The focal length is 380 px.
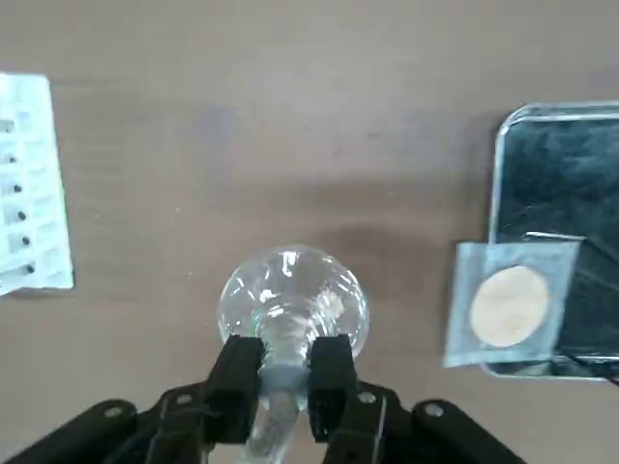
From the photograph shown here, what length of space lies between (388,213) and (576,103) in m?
0.180

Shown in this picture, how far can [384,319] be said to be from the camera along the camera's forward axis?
1.290ft

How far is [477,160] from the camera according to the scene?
13.59 inches

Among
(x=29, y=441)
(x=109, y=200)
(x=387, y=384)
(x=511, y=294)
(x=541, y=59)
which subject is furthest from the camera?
(x=29, y=441)

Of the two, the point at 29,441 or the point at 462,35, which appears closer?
the point at 462,35

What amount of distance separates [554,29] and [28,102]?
1.596 ft

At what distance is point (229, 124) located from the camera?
356 mm

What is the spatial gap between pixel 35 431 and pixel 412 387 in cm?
47.6

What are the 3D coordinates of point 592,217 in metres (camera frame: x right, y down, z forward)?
(0.263, -0.017, 0.349)

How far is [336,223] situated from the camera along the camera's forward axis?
37.2 centimetres

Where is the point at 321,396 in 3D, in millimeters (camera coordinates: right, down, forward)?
(3, 47, 109)

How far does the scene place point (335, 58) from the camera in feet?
1.095

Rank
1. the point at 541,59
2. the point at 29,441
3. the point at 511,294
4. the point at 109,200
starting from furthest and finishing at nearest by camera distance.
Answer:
the point at 29,441, the point at 109,200, the point at 511,294, the point at 541,59

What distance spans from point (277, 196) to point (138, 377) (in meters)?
0.276

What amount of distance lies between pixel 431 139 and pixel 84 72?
0.336 metres

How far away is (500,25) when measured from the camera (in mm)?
316

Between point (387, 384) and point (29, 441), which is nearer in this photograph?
point (387, 384)

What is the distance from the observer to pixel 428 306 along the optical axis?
0.385 m

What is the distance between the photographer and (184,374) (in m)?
0.432

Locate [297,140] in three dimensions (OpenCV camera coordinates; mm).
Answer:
(-14, -91, 355)

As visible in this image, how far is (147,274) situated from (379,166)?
0.269 m

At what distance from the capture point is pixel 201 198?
14.85 inches

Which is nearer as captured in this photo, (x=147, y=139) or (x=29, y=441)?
(x=147, y=139)
